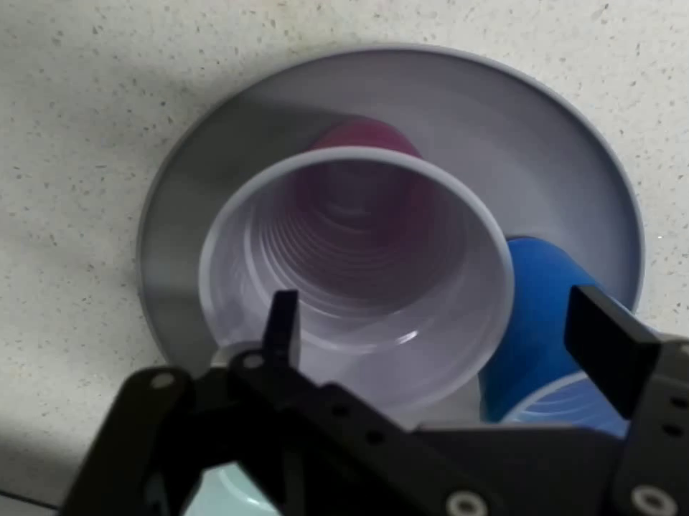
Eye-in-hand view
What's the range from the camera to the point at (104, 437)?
9.0 cm
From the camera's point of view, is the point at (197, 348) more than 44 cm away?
no
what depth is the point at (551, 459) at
8.7 cm
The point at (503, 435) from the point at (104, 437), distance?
7.0 cm
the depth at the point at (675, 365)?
11.0 cm
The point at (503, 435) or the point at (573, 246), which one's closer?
the point at (503, 435)
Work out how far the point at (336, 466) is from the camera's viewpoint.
8.5 cm
